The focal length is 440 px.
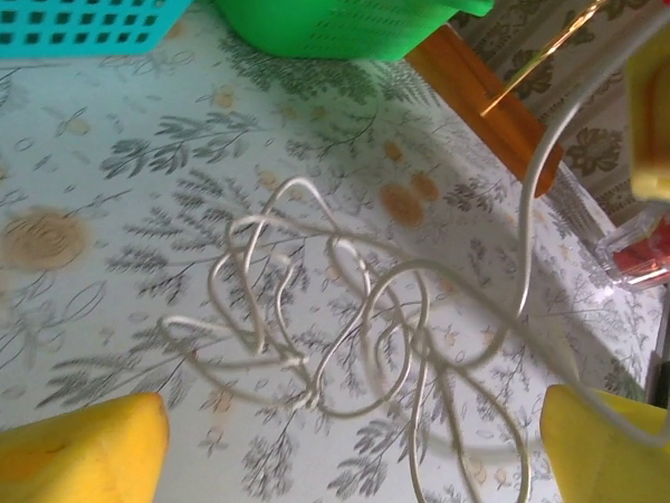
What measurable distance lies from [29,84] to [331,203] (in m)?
0.17

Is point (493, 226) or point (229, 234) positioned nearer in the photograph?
point (229, 234)

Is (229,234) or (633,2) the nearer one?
(229,234)

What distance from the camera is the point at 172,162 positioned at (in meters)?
0.23

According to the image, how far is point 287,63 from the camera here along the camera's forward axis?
0.33 m

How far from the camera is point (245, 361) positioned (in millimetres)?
198

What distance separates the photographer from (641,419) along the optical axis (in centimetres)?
7.2

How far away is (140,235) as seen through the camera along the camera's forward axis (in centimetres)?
20.2

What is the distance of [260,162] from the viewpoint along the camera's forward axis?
265mm

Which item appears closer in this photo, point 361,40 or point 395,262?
point 395,262

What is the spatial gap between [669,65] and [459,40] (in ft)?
1.68

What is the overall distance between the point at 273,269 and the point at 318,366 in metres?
0.06

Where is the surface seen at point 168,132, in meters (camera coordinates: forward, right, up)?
(0.239, -0.091, 0.065)

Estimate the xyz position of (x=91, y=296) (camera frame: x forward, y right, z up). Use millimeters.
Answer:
(177, -99, -18)

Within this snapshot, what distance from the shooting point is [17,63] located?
0.694ft

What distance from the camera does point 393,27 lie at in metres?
0.34

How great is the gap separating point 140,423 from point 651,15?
66.3 cm
